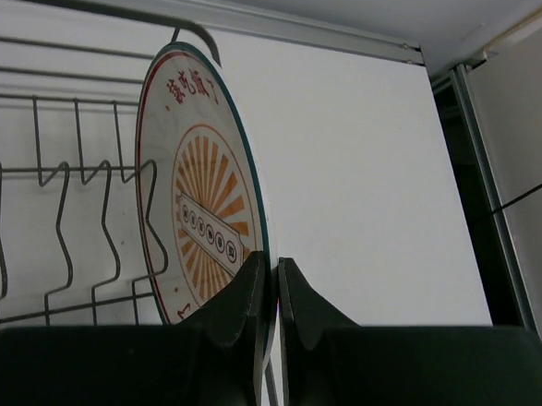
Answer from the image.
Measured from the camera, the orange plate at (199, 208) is 8.0 inches away.
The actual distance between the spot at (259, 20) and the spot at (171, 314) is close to 15.1 inches.
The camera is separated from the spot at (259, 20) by 18.5 inches.
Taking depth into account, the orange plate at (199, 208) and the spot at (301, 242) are 8.4 inches apart.
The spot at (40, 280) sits 11.2 inches from the camera.
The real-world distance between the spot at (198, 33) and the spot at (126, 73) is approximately 4.6 inches.
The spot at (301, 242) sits 15.8 inches from the camera.
